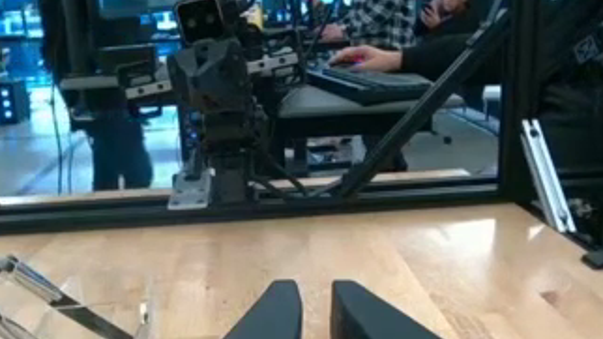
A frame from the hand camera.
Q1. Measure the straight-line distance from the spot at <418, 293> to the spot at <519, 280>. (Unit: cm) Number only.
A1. 9.9

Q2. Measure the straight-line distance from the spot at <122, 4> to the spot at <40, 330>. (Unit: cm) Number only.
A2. 87.1

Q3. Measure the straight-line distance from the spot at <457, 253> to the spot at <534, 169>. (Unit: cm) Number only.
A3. 17.7

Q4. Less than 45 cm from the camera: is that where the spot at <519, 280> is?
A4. Nope

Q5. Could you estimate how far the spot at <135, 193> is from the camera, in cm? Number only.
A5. 83.5

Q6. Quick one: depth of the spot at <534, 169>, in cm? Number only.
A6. 74.6

